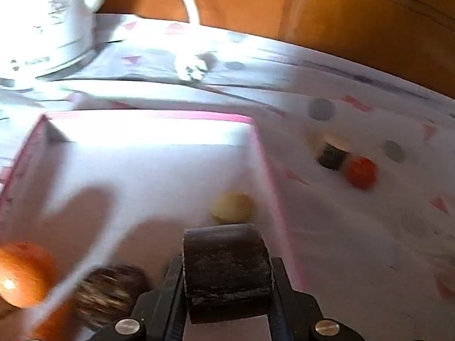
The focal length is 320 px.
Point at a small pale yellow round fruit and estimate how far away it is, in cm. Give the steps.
Location: (232, 207)
Endpoints: (213, 208), (256, 206)
Size in the image = √((256 - 213)² + (208 - 206)²) = 43 px
True size ≈ 3.0 cm
Distance from the camera = focal length × true size / size in the image = 320 × 3.0 / 43 = 22.3 cm
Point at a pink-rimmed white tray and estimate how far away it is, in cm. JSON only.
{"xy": [145, 118], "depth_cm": 25.9}
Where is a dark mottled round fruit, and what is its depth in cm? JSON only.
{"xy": [109, 290], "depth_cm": 15.0}
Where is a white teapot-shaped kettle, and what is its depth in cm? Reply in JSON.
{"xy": [41, 11], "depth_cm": 27.7}
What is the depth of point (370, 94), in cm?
42.6
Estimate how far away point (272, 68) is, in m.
0.425
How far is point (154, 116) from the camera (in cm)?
26.1
